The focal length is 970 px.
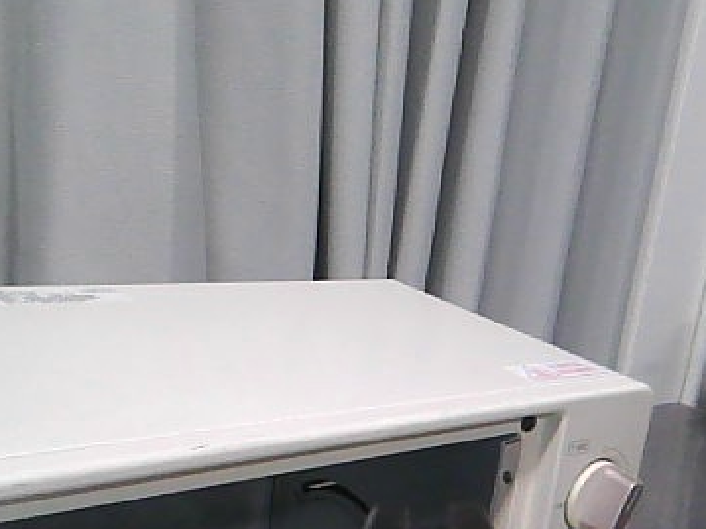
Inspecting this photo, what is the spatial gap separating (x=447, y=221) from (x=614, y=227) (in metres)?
0.194

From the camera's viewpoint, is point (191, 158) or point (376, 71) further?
point (376, 71)

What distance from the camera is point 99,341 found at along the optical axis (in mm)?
419

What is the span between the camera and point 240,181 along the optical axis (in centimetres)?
77.0

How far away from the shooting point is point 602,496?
1.369 feet

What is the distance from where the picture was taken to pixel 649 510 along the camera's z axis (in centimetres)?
75.8

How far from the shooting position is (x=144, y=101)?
2.232 feet

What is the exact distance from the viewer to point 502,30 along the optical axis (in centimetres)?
80.0

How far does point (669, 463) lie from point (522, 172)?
0.296m

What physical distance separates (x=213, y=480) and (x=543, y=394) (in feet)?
0.484

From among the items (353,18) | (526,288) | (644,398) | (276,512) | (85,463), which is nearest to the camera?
(85,463)

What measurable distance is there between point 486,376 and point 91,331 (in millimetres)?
172

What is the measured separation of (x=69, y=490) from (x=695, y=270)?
84.9 cm

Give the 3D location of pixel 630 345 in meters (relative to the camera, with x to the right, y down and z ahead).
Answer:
(0.290, 0.084, 0.993)

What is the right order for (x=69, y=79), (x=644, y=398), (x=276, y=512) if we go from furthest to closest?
(x=69, y=79)
(x=276, y=512)
(x=644, y=398)

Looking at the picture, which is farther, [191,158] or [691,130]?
[691,130]

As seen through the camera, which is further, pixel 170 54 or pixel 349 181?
pixel 349 181

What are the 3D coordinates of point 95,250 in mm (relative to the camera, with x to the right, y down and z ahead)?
(-177, -9, 689)

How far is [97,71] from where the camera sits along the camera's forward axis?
2.179 feet

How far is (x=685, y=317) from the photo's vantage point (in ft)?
3.354

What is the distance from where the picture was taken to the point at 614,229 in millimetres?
927

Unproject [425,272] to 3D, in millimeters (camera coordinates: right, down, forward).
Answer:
(64, 7, 848)

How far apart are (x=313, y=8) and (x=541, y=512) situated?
47.3 cm
